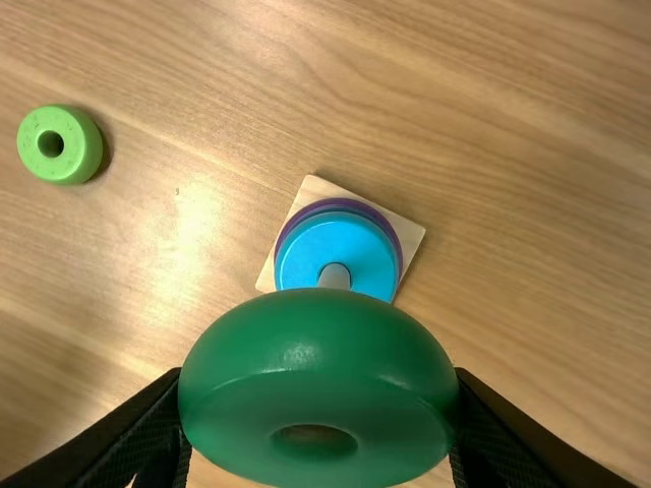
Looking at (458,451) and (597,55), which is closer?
(458,451)

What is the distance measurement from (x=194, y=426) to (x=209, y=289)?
8.19 inches

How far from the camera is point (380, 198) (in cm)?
26.6

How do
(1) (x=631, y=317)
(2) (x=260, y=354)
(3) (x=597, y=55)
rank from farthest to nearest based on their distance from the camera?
1. (1) (x=631, y=317)
2. (3) (x=597, y=55)
3. (2) (x=260, y=354)

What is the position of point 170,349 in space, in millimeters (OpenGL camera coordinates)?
(-110, -76, -290)

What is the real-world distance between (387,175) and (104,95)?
20.0 centimetres

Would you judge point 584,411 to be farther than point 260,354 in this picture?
Yes

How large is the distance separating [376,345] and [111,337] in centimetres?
27.8

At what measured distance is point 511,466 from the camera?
64 mm

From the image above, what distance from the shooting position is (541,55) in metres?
0.25

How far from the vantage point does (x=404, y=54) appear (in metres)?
0.25

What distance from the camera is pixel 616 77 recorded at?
24.7 cm

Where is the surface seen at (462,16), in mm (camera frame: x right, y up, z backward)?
(91, 145, -247)

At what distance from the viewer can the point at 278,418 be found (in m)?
0.08

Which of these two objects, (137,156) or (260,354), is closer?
(260,354)

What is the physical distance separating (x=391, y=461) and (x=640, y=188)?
27.1 cm

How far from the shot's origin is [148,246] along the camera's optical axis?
28.1 cm

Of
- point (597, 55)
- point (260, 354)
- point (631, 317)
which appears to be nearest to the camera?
point (260, 354)

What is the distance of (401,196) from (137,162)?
18.3 centimetres

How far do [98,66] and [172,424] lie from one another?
270mm

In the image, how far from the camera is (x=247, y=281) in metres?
0.28

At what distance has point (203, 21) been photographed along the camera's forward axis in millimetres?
257

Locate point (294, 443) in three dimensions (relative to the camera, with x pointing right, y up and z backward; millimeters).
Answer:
(-5, -44, -87)
